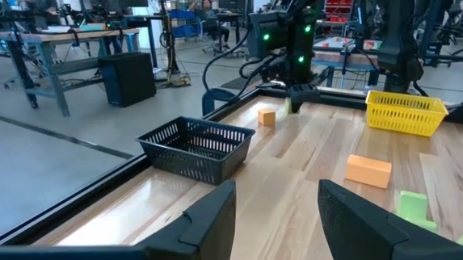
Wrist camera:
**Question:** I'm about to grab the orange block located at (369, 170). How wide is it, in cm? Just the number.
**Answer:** 3.7

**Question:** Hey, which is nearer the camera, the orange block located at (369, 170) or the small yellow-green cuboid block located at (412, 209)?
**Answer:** small yellow-green cuboid block

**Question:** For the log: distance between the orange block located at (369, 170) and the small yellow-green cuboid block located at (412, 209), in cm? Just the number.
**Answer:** 8.2

